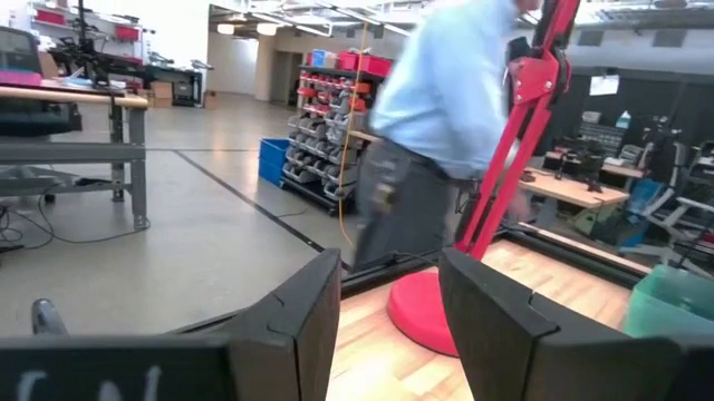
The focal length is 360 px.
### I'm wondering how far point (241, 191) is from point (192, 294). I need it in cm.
187.0cm or so.

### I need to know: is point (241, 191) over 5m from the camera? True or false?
false

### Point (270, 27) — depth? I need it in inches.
226.9in from the camera.

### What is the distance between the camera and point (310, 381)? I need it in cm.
Roughly 6.9cm.

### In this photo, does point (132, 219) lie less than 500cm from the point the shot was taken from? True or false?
true

